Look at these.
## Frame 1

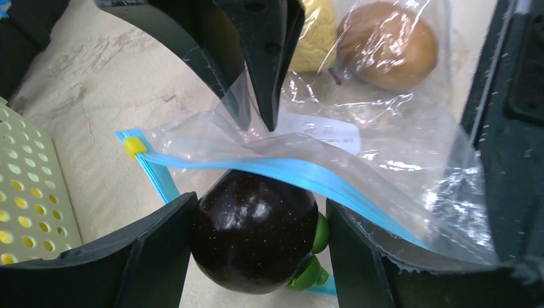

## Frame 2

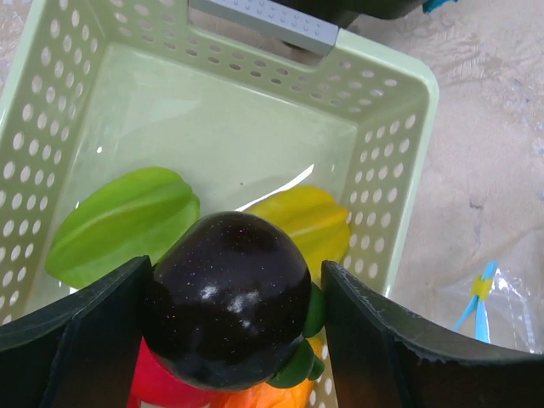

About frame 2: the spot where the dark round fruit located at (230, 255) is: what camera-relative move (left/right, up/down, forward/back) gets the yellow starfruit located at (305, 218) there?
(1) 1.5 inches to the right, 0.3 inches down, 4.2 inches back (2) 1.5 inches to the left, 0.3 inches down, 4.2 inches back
(2)
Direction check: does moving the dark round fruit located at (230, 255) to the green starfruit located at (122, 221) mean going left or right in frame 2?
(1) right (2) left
(2)
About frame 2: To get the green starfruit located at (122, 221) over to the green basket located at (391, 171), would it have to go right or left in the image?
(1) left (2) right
(2)
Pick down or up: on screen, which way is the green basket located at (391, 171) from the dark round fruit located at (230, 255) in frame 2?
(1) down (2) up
(2)
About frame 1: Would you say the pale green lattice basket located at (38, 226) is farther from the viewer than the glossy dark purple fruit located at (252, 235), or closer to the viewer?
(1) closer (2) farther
(2)
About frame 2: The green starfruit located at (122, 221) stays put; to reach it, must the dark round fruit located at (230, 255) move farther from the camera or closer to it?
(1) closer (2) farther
(2)
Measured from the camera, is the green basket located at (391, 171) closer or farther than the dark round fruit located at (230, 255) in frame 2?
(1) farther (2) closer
(1)
